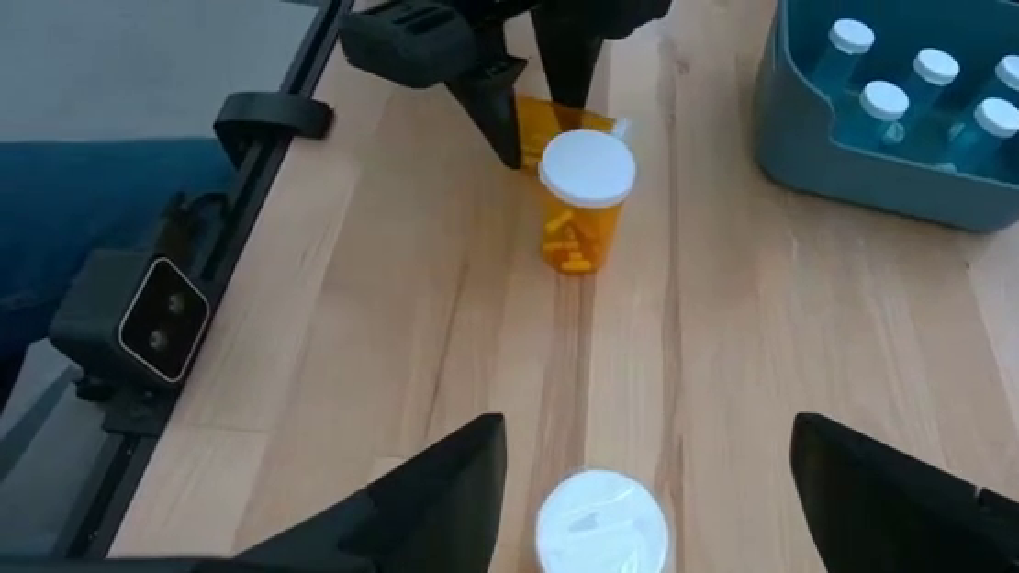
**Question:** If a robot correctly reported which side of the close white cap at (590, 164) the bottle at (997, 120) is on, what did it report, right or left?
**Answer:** Right

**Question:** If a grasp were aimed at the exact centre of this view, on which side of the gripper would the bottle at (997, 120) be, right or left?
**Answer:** Right

